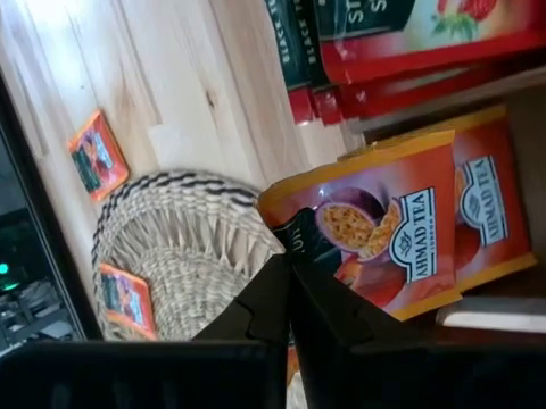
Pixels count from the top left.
- The surface at 377,250 vs the surface at 255,286, which is nearer the lens? Use a full sentence.
- Between the surface at 377,250 and the surface at 255,286, the one that comes first in depth is the surface at 255,286.
- Calculate the distance from the surface at 221,107 to the surface at 491,242. Answer in metres. Use a full sentence.
- Measured in 3D, the distance from the surface at 221,107 to the surface at 491,242 is 0.166 meters.
- Can you see whether the surface at 125,200 or the surface at 236,53 is farther from the camera? Use a full sentence.
- Depth comparison of the surface at 125,200 and the surface at 236,53: the farther is the surface at 125,200.
